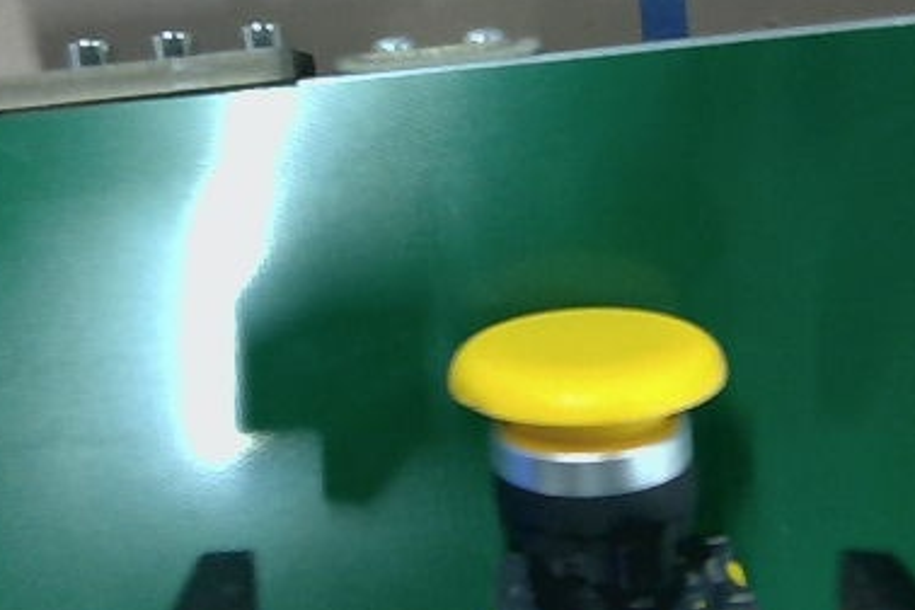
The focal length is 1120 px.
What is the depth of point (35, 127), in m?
0.179
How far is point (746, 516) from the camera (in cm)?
18.5
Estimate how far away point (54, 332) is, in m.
0.184
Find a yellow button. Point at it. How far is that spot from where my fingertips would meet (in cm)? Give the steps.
Where the fingertips would meet: pixel (560, 588), depth ≈ 16.0 cm
Yellow button: pixel (589, 364), depth ≈ 16.8 cm
Ahead = object depth - fingertip depth = 16.8 - 16.0 = 0.8 cm
Right of the fingertips ≈ 0.5 cm
Down from the fingertips ≈ -3.1 cm
Distance = sqrt(ahead^2 + right^2 + down^2) = sqrt(0.8^2 + 0.5^2 + (-3.1)^2) = 3.2 cm
